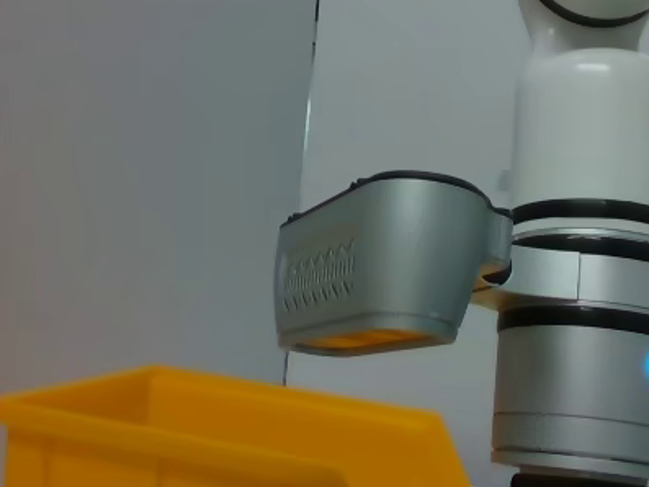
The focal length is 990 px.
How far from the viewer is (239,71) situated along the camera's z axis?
82.5cm

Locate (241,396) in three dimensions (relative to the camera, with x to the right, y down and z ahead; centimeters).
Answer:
(-4.8, 8.8, 57.2)

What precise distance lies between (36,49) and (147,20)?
0.118 meters

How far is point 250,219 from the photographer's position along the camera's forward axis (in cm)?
86.3

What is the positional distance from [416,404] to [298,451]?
1.285ft

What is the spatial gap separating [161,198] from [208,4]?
0.160m

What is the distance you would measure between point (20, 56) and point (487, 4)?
18.49 inches

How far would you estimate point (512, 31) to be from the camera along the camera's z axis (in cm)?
90.8

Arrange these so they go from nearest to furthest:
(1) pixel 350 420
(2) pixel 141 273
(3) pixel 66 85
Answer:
(1) pixel 350 420
(3) pixel 66 85
(2) pixel 141 273

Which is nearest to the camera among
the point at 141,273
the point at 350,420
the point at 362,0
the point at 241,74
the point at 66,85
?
the point at 350,420

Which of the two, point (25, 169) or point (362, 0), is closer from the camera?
point (25, 169)

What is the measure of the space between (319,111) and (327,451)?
46.1 centimetres

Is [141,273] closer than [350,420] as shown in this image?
No

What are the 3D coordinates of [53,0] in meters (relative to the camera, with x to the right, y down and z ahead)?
(-0.167, -0.150, 0.618)

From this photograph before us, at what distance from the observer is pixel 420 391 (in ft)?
3.055

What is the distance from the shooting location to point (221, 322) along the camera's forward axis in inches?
32.65

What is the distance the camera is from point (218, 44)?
0.793 m

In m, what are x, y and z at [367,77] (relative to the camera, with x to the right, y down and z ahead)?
(0.040, -0.157, 0.934)

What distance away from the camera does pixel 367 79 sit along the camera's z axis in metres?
0.934

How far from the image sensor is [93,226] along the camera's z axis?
0.670m

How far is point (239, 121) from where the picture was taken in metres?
0.832

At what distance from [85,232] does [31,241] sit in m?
0.052

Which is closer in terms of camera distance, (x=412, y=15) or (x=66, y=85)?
(x=66, y=85)
